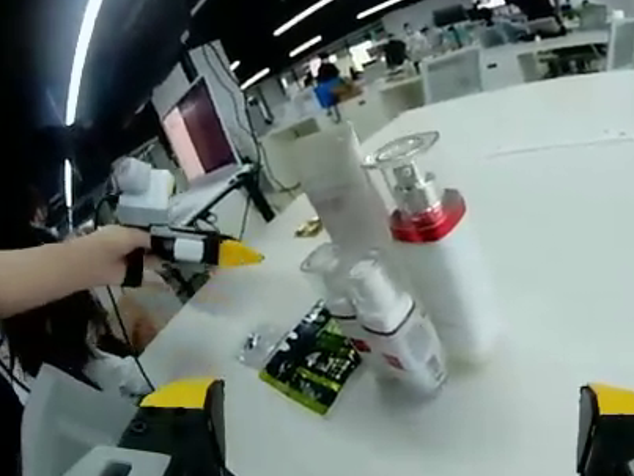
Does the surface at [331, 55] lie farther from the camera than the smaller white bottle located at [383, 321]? yes
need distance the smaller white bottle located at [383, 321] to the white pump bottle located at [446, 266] 1.8 inches
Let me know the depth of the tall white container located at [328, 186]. 8.2 inches
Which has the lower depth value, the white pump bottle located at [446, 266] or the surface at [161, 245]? the white pump bottle located at [446, 266]
